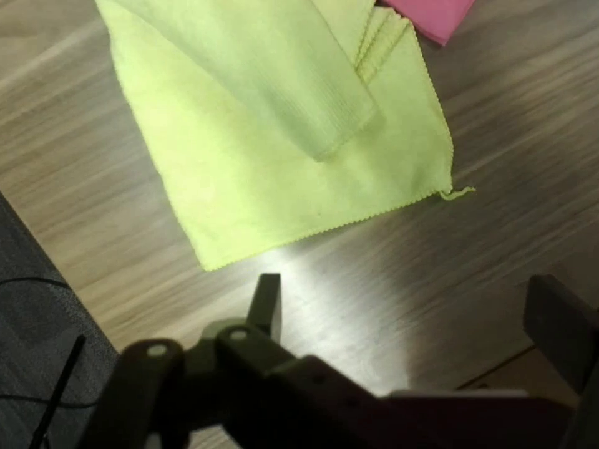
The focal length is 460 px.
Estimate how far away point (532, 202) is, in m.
0.271
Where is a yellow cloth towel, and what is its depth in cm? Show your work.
Position in the image: (259, 197)
Edge pixels: (144, 138), (420, 54)
Size in the image = √((420 - 144)² + (138 - 54)²) = 288 px
True size ≈ 15.7 cm
Distance from the camera = focal length · true size / size in the image = 460 · 15.7 / 288 = 25.1 cm
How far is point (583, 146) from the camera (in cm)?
26.5
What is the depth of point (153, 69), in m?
0.244
